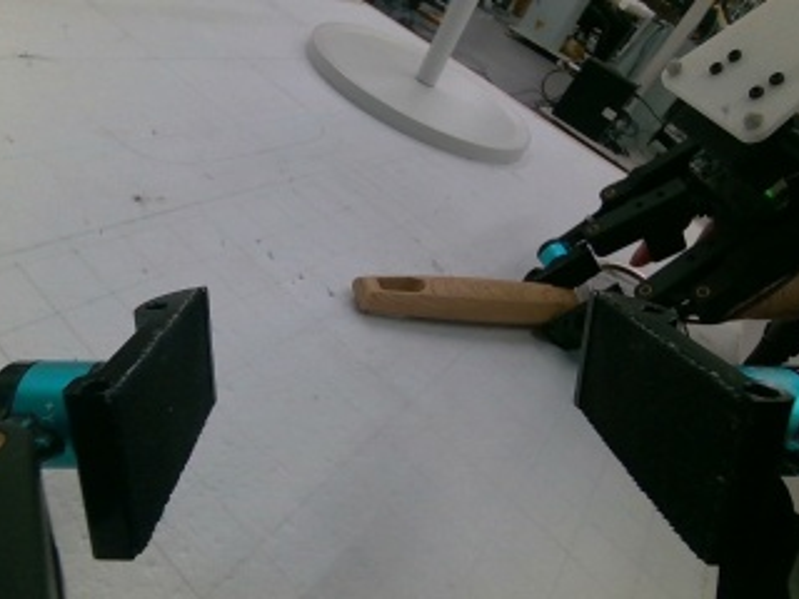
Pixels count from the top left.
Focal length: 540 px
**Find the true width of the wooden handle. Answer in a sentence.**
A gripper closing on the wooden handle needs an opening of about 1.9 cm.

